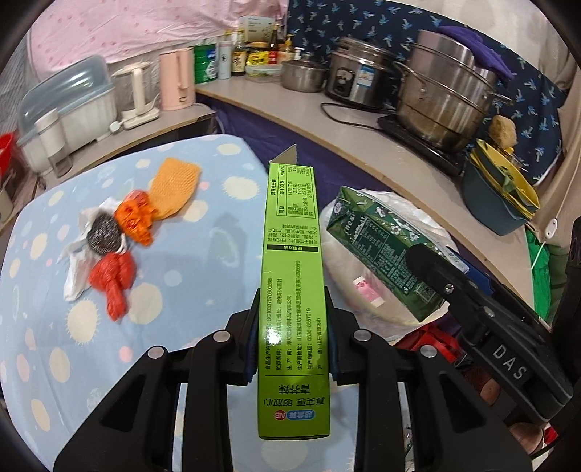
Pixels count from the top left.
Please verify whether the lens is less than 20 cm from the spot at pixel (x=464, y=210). no
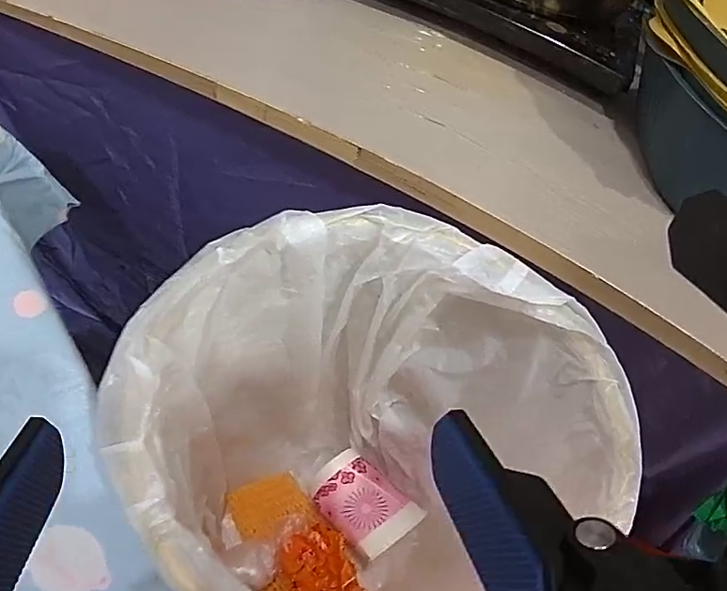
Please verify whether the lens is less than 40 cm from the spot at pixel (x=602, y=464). yes
